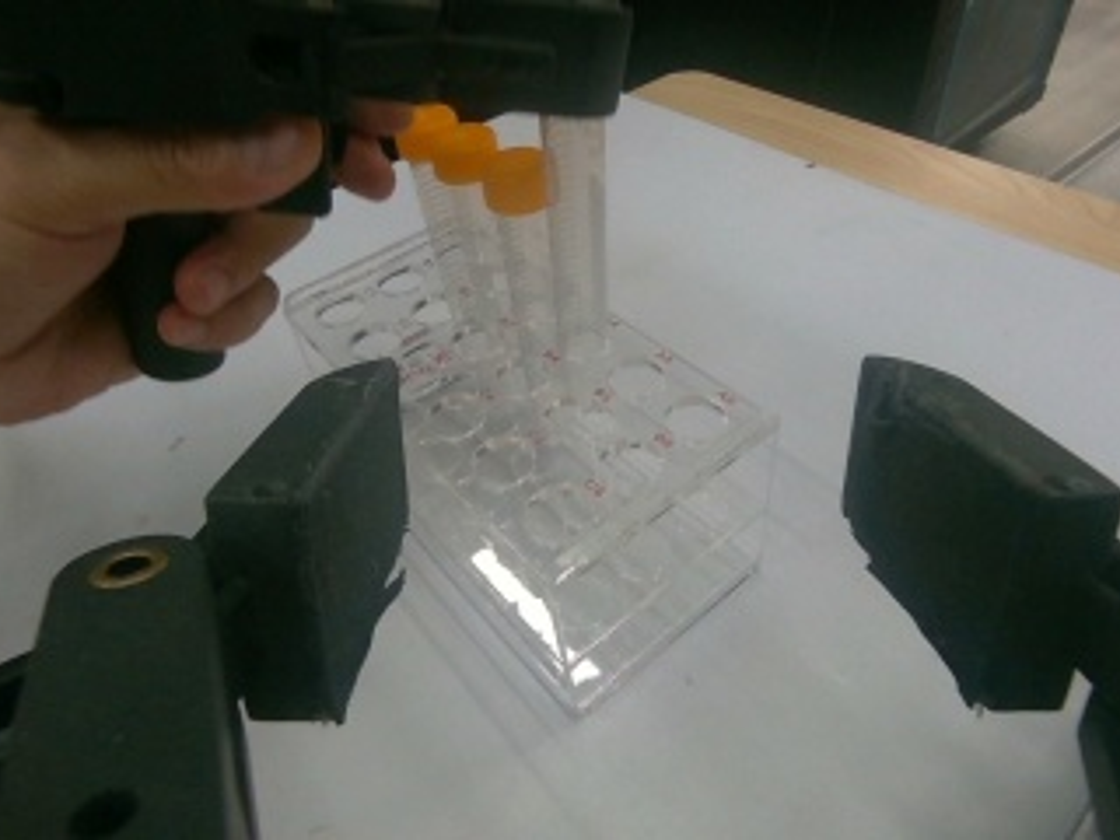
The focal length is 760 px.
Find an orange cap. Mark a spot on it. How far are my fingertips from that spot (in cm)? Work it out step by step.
Where the fingertips would meet: pixel (633, 464), depth ≈ 11.2 cm
Orange cap: pixel (516, 183), depth ≈ 21.1 cm
Ahead = object depth - fingertip depth = 21.1 - 11.2 = 9.9 cm
Right of the fingertips ≈ -2.5 cm
Down from the fingertips ≈ -7.2 cm
Total distance = √(ahead² + right² + down²) = √(9.9² + (-2.5)² + (-7.2)²) = 12.5 cm
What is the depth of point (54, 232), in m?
0.164
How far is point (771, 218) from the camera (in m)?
0.404
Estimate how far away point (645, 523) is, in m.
0.186
